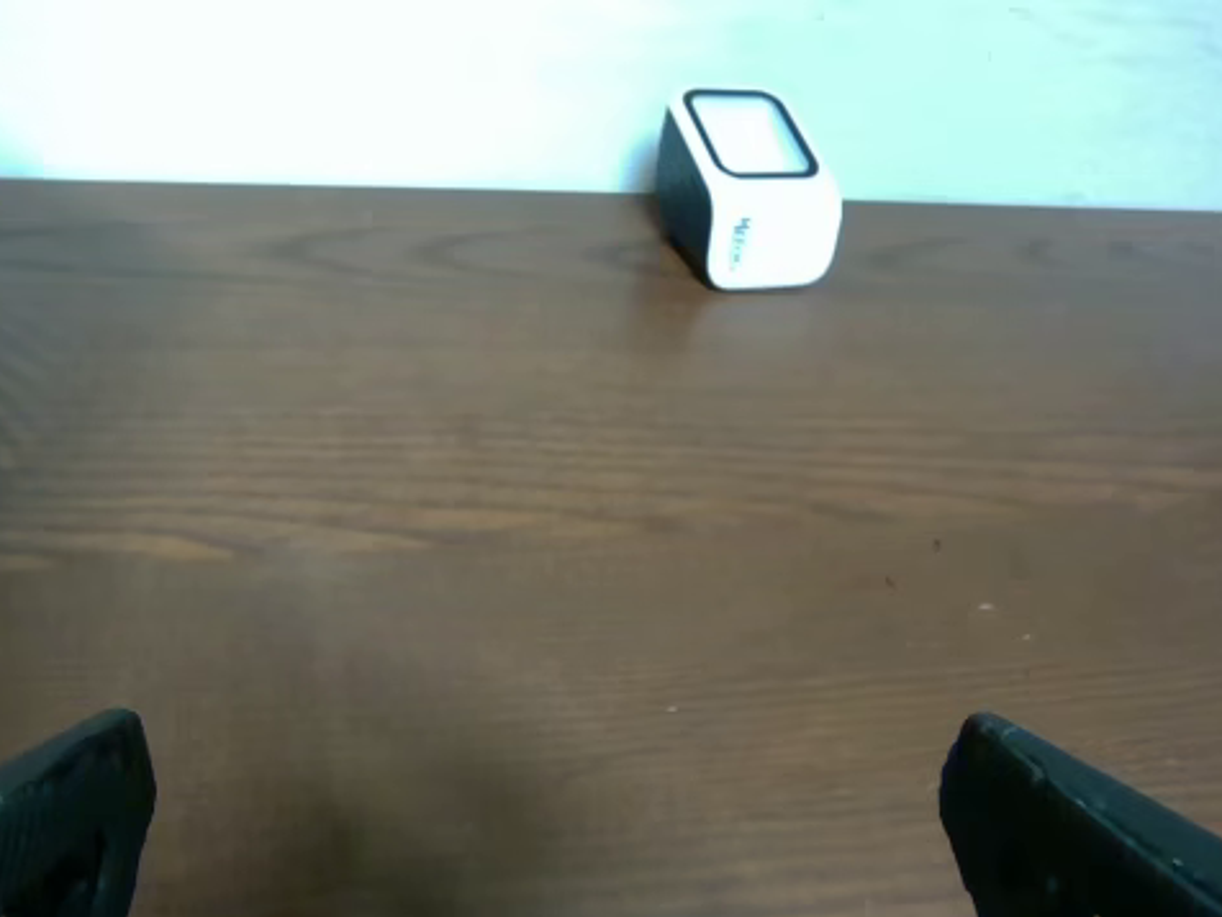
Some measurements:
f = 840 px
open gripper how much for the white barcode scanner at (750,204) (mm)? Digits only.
114
